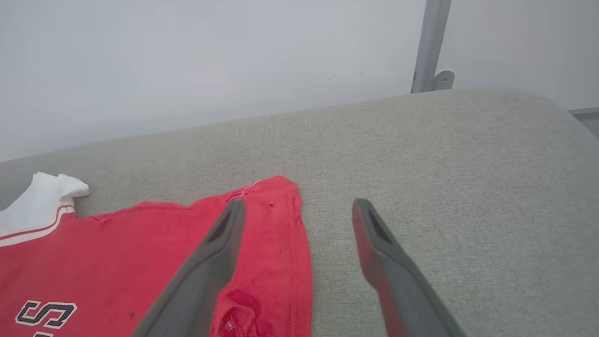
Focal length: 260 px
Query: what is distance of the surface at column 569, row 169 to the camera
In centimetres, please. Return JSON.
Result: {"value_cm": 27.4}
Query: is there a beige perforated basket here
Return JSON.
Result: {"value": false}
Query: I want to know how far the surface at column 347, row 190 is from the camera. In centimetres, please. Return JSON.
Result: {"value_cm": 28.8}
